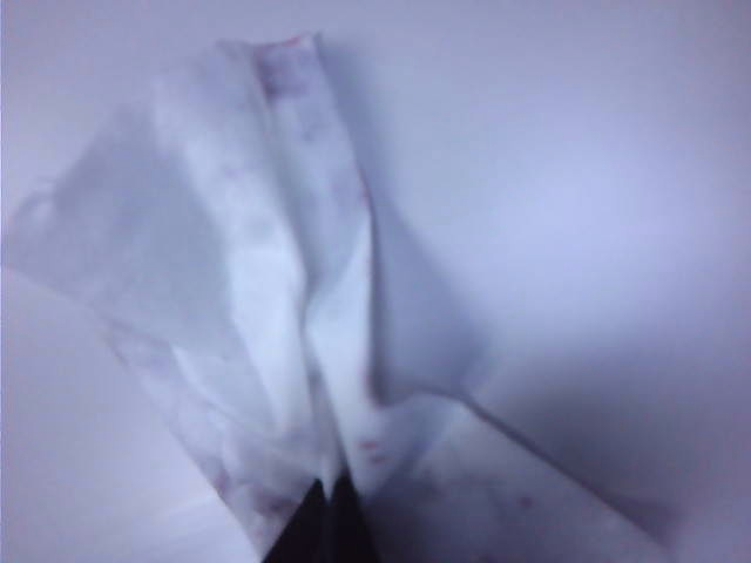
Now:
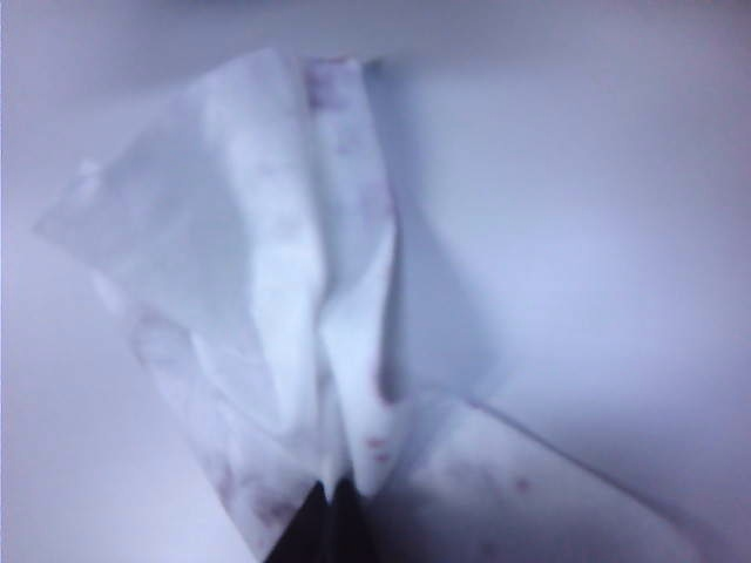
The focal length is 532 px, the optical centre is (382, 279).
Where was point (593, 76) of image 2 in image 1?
out of view
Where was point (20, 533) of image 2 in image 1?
out of view
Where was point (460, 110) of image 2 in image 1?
out of view
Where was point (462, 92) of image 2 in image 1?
out of view
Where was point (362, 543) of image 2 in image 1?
on the gripper
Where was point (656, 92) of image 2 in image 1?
out of view
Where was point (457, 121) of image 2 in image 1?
out of view
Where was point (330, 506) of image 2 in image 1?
on the gripper
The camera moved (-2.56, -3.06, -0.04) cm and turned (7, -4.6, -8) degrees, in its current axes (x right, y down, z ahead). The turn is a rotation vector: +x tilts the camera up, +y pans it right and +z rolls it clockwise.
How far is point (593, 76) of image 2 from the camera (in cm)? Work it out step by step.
In image 1: out of view, so can't triangulate
Depth by eye ≈ 11.7 cm
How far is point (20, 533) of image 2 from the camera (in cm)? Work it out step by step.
In image 1: out of view, so can't triangulate
Depth by eye ≈ 14.8 cm
